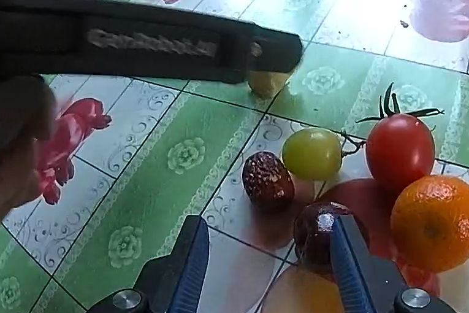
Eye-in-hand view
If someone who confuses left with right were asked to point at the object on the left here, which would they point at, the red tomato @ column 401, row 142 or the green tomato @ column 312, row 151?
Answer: the red tomato
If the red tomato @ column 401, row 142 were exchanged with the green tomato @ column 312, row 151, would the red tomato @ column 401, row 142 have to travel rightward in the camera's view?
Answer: no
